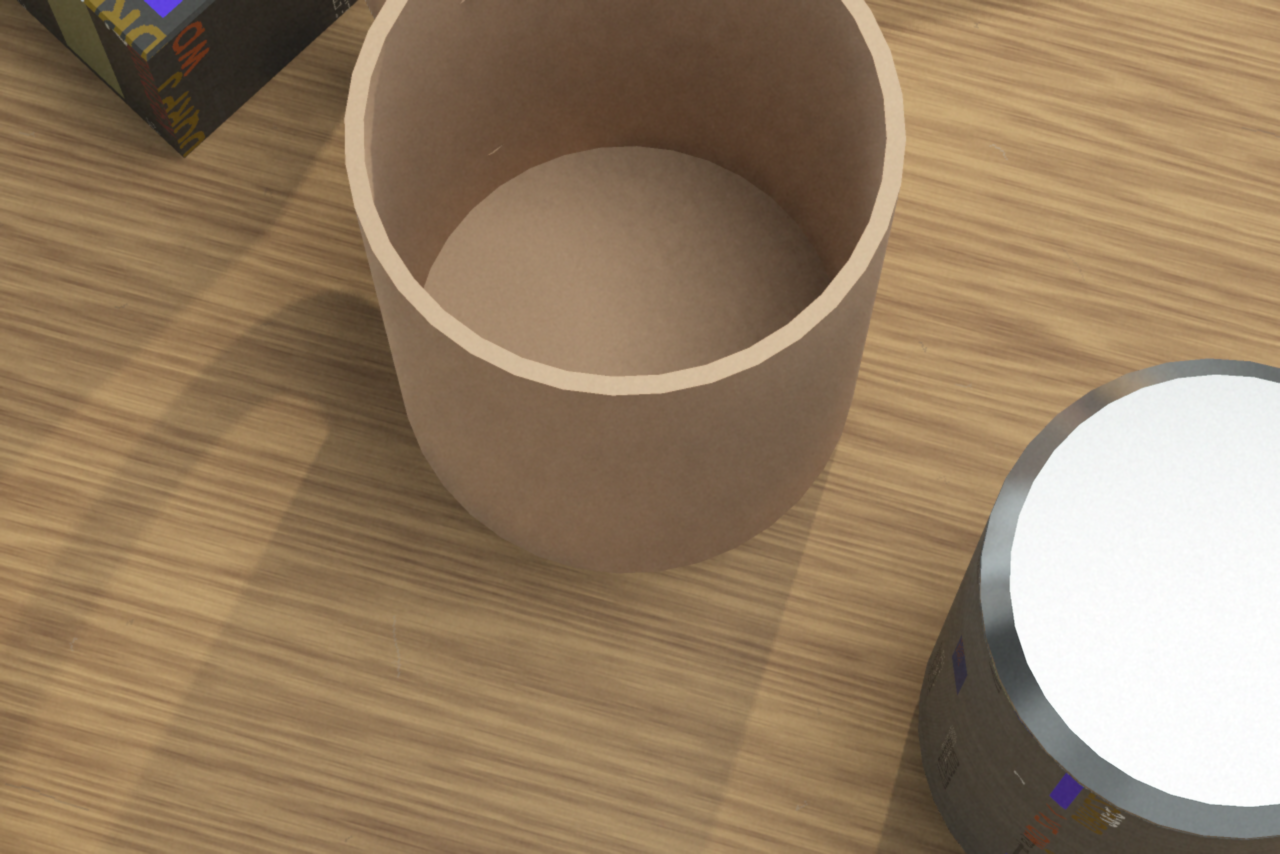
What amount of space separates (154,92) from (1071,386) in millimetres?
183

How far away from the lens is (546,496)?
0.50 meters

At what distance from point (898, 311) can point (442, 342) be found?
137 mm

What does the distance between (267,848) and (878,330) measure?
5.98 inches

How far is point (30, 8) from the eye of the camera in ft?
1.88

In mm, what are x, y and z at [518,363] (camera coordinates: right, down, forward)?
(-19, -10, 442)

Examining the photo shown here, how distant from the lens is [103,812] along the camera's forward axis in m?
0.53

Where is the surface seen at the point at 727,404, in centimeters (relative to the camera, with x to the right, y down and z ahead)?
(1.4, -0.4, 45.5)

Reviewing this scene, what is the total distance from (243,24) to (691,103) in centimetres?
8.6

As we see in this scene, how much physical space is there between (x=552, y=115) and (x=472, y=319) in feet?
0.14

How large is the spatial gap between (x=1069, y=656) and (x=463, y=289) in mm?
173

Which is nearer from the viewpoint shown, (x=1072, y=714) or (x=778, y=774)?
(x=1072, y=714)

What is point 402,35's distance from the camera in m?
0.47

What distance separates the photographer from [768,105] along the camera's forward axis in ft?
1.72

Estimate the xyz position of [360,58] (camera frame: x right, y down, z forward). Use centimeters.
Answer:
(-4.4, -5.8, 45.8)

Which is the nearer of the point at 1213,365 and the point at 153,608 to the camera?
the point at 1213,365

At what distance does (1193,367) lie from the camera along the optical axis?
0.44 metres

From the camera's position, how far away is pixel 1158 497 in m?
0.43

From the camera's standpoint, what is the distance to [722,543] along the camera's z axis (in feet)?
1.76

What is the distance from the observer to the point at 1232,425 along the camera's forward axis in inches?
17.19
